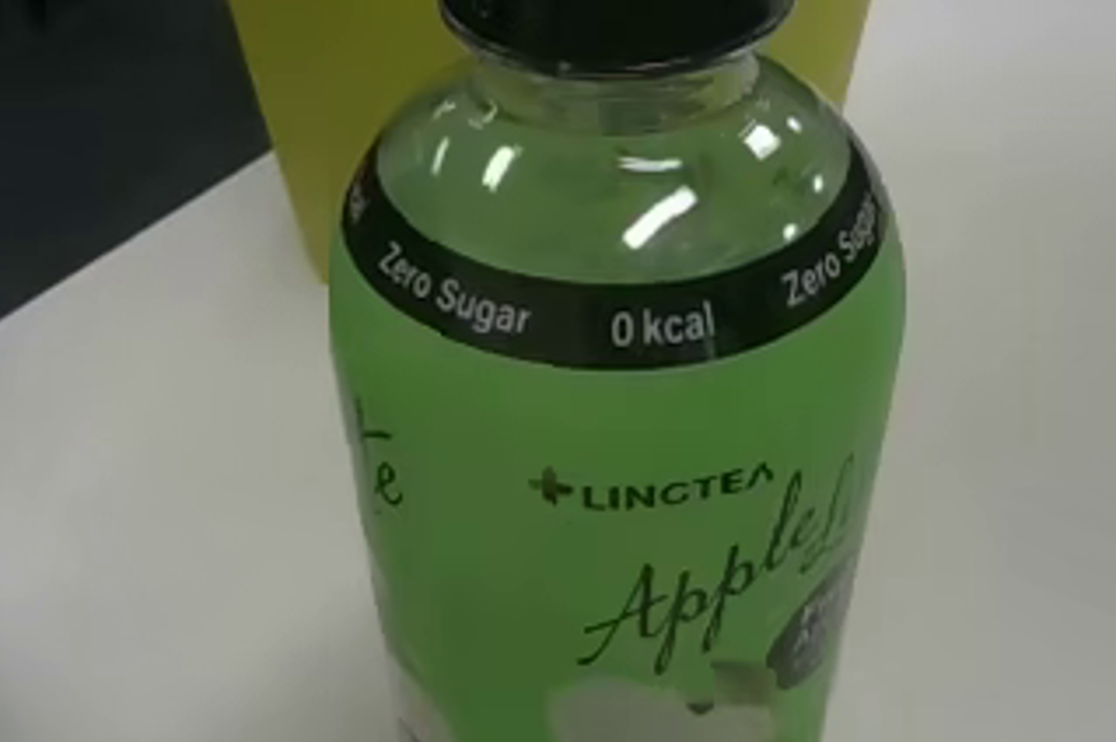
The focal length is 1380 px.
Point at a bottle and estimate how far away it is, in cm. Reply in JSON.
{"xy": [617, 362], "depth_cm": 12.4}
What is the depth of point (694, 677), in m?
0.15
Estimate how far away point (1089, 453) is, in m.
0.34
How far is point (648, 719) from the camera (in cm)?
15.7
